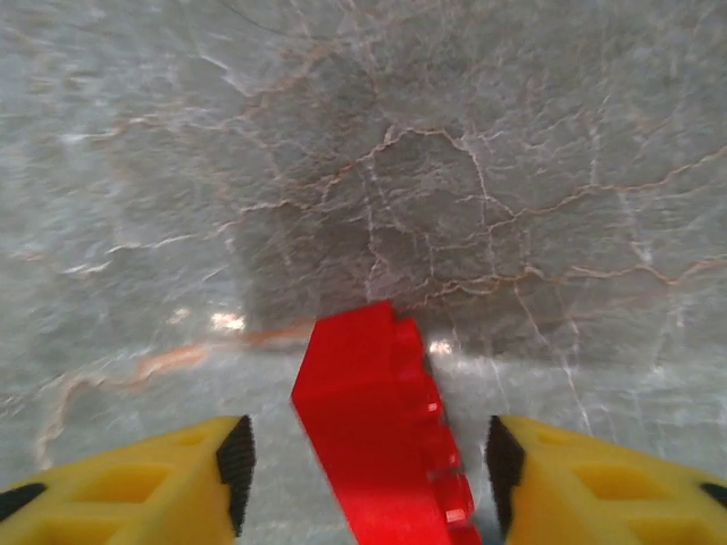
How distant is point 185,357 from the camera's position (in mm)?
115

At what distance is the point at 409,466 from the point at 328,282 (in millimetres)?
44

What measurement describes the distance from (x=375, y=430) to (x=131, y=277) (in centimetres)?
7.1

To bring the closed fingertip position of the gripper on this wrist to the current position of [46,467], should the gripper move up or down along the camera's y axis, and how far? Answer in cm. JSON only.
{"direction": "down", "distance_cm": 2.4}

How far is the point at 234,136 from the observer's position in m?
0.096

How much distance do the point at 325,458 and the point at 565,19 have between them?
96 millimetres

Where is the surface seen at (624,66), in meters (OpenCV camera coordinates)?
(0.051, -0.040, 0.087)

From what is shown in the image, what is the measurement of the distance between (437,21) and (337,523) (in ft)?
0.443

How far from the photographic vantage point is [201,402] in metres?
0.120

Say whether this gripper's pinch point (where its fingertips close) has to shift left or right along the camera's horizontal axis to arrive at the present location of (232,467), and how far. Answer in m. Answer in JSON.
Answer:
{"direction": "left", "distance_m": 0.027}

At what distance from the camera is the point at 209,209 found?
0.332ft

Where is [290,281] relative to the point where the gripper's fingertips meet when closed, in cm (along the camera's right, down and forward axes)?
(-1.9, -3.2, 1.3)

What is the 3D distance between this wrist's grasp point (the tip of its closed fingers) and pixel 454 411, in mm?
32

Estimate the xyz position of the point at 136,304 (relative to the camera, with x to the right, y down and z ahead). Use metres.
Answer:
(-0.058, 0.009, 0.111)

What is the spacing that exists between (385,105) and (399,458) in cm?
7.0

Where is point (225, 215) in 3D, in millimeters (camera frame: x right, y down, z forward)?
(-33, -12, 101)

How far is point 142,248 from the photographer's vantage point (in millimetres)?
105

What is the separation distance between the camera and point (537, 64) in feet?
0.288

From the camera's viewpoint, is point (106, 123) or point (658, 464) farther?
point (106, 123)

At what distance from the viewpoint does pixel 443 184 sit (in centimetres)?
9.7

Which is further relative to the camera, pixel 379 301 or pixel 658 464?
pixel 379 301

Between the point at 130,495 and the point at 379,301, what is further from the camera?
the point at 379,301

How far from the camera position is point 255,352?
0.113 m

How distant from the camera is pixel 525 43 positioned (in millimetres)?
87
